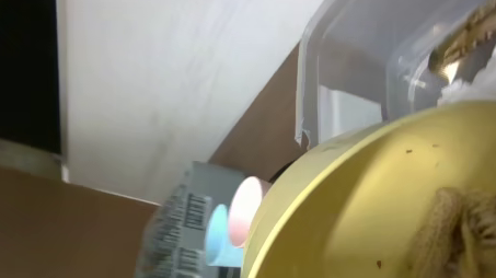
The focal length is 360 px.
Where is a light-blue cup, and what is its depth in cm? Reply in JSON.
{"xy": [222, 254], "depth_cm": 40.9}
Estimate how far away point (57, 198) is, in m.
1.108
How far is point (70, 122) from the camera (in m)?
0.867
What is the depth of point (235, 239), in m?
0.390
